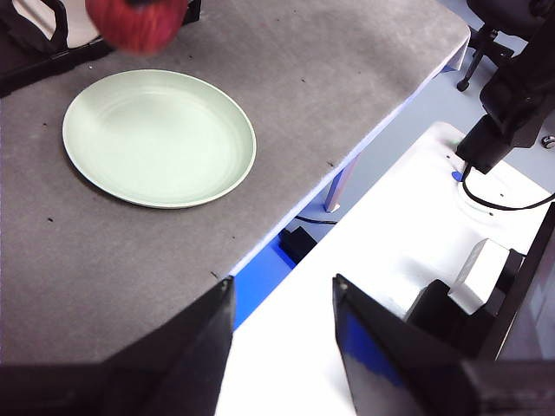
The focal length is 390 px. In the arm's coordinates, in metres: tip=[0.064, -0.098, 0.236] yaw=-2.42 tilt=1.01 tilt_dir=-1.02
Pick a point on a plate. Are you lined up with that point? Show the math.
Plate: at (158, 136)
Spot straight below the gripper: (207, 410)
Error right in the image ≈ -0.087 m
Error up in the image ≈ 0.271 m
Image right, in the arm's axes = (cos(yaw), sin(yaw)) = (cos(-2.42), sin(-2.42)) = (-0.751, -0.661)
Image up, in the arm's axes = (-sin(yaw), cos(yaw)) = (0.661, -0.751)
Move = error right × image right + error up × image up = -0.087 × (-0.751, -0.661) + 0.271 × (0.661, -0.751) = (0.244, -0.146) m
New position = tip + move = (0.064, -0.098) + (0.244, -0.146) = (0.308, -0.244) m
Length of the move = √(0.244² + (-0.146)²) = 0.284 m
Lined up (within 0.02 m)? 0.284 ≥ 0.02, so no
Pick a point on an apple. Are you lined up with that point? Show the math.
Apple: at (138, 22)
Spot straight below the gripper: (207, 410)
Error right in the image ≈ -0.103 m
Error up in the image ≈ 0.261 m
Image right, in the arm's axes = (cos(yaw), sin(yaw)) = (cos(-2.42), sin(-2.42)) = (-0.751, -0.661)
Image up, in the arm's axes = (-sin(yaw), cos(yaw)) = (0.661, -0.751)
Move = error right × image right + error up × image up = -0.103 × (-0.751, -0.661) + 0.261 × (0.661, -0.751) = (0.250, -0.128) m
New position = tip + move = (0.064, -0.098) + (0.250, -0.128) = (0.314, -0.226) m
Length of the move = √(0.250² + (-0.128)²) = 0.281 m
Lined up (within 0.02 m)? 0.281 ≥ 0.02, so no
